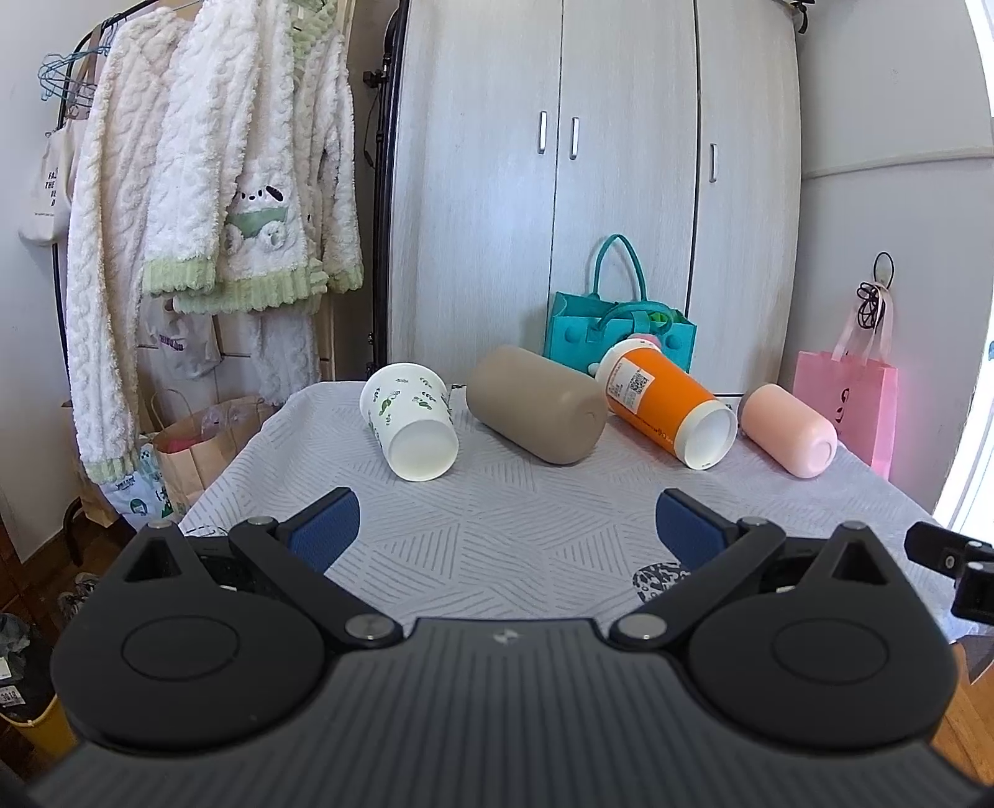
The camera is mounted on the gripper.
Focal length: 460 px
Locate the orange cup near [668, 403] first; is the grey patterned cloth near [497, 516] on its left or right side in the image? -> Left.
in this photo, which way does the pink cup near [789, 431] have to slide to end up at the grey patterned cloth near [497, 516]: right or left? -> Left.
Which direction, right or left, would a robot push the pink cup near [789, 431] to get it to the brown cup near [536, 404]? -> Left.
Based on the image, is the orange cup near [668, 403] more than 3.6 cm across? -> Yes.
